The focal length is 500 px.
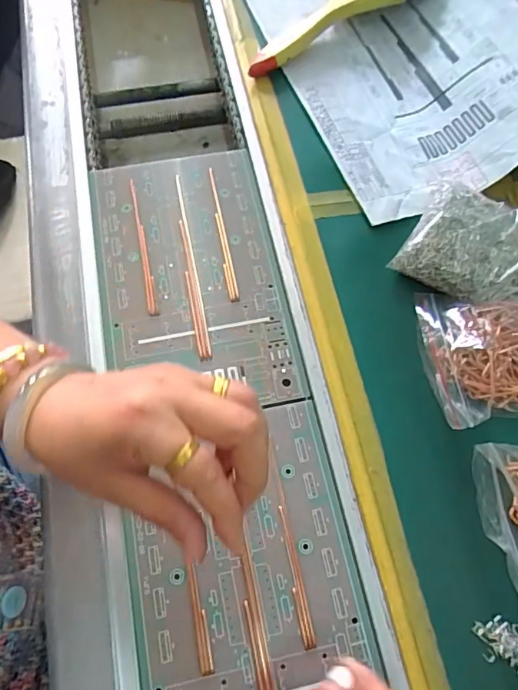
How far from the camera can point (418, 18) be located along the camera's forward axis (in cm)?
44.8

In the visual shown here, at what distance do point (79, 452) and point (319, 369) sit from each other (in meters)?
0.177

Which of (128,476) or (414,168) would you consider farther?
(414,168)

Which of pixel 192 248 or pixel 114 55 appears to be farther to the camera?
pixel 114 55

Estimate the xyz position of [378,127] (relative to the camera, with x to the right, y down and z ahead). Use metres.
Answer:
(0.102, -0.186, 0.424)

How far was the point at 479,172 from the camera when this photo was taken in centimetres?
39.9

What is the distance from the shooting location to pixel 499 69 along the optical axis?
0.402 m

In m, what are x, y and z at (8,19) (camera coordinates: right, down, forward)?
(-0.375, -0.487, 0.743)

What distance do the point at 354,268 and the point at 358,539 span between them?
19.1 cm

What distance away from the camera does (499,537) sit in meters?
0.302

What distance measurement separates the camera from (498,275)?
34.8 cm

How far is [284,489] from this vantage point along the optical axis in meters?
0.321

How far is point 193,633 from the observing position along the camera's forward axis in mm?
289

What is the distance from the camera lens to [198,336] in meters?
0.359

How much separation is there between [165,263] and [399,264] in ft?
0.576

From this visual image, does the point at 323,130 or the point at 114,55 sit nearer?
the point at 323,130

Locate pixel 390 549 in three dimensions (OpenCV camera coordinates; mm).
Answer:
(79, 123, 299)

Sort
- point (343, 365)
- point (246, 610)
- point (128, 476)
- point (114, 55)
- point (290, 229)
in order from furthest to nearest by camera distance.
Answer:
point (114, 55)
point (290, 229)
point (343, 365)
point (246, 610)
point (128, 476)

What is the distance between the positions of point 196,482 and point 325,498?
5.26 inches

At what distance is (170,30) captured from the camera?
26.16 inches

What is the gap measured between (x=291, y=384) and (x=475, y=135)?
25.7cm

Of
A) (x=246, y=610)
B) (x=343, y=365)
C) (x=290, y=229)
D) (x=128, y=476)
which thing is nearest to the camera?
(x=128, y=476)

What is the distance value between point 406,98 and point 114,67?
0.468 metres
